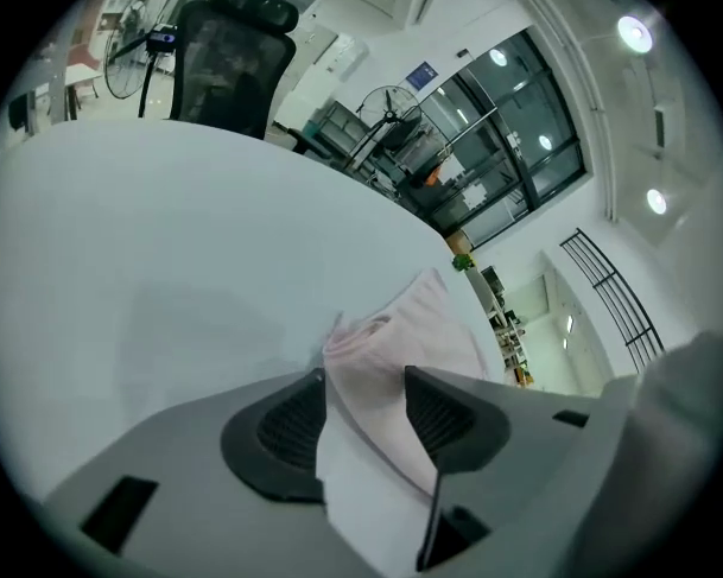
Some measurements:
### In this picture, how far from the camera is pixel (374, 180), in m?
2.784m

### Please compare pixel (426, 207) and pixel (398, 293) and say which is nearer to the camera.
Pixel (398, 293)

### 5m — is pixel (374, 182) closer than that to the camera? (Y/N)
Y

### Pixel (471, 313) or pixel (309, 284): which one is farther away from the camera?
Pixel (471, 313)

